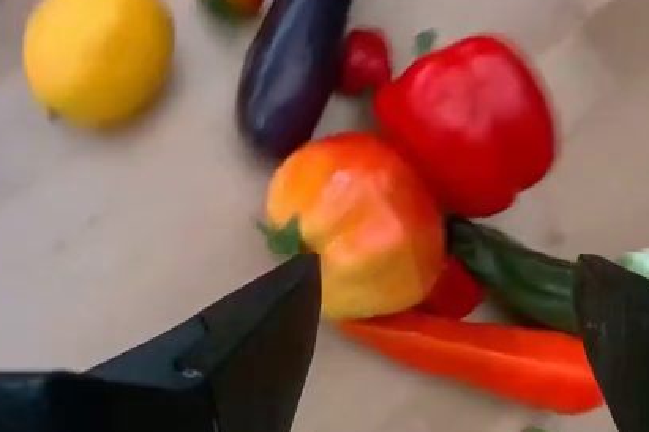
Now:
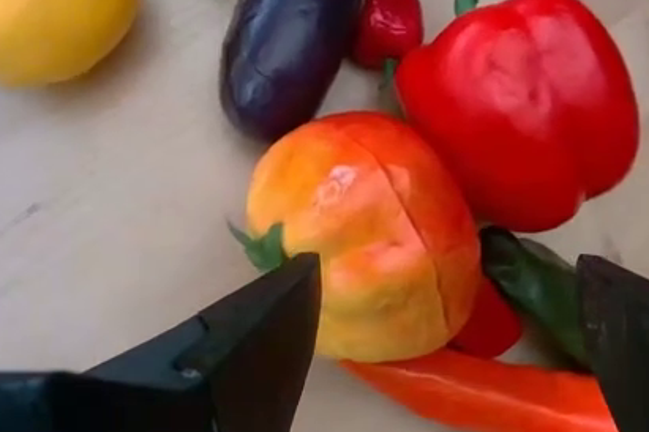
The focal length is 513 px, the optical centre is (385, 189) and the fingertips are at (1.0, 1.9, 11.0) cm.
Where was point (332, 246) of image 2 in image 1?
[334, 230]
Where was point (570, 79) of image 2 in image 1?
[502, 102]
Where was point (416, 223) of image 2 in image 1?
[395, 212]
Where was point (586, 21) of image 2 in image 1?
[511, 59]
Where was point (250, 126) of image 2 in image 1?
[264, 146]
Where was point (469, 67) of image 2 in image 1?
[427, 96]
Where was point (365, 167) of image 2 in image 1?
[356, 173]
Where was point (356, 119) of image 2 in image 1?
[345, 137]
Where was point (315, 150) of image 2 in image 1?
[317, 162]
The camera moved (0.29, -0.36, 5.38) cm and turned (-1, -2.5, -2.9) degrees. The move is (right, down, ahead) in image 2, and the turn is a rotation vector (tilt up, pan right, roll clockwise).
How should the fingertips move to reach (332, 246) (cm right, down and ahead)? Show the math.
Match in image 1: (334, 230)
Lens distortion: small
Without the rotation = (334, 230) rotated by (1, 2.5, 2.9) degrees = (355, 219)
Parallax in y = 219 - 246 = -27 px
Pixels from centre = 219 - 189 = 30 px
Depth = (focal length × move down - pixels from centre × move ahead) / parallax = (513 × (-0.36) - 30 × 5.38) / (-27) = (-184.68 - 161.4) / (-27) = -346.08 / (-27) = 12.8 cm
Right of the camera = (x - centre x) × depth / focal length = (332 - 385) × 12.8 / 513 = -1.3 cm
Down from the camera = (y - centre y) × depth / focal length = (246 - 189) × 12.8 / 513 = 1.4 cm
Offset = (right, down, depth) - fingertips = (-1.3, 1.4, 12.8) - (1.0, 1.9, 11.0) = (-2.3, -0.5, 1.8) cm
If I closed now, would that point be between the fingertips? no
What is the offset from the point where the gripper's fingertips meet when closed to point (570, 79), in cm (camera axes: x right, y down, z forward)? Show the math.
Match in image 1: (502, 102)
Lens distortion: small
Without the rotation = (502, 102) rotated by (1, 2.5, 2.9) degrees = (531, 98)
Parallax in x = 531 - 570 = -39 px
Pixels from centre = 531 - 385 = 146 px
Depth = (focal length × move right - pixels from centre × move ahead) / parallax = (513 × 0.29 - 146 × 5.38) / (-39) = (148.77 - 785.48) / (-39) = -636.71 / (-39) = 16.3 cm
Right of the camera = (x - centre x) × depth / focal length = (570 - 385) × 16.3 / 513 = 5.9 cm
Down from the camera = (y - centre y) × depth / focal length = (79 - 189) × 16.3 / 513 = -3.5 cm
Offset = (right, down, depth) - fingertips = (5.9, -3.5, 16.3) - (1.0, 1.9, 11.0) = (4.9, -5.4, 5.3) cm
If I closed now, would that point be between the fingertips? no
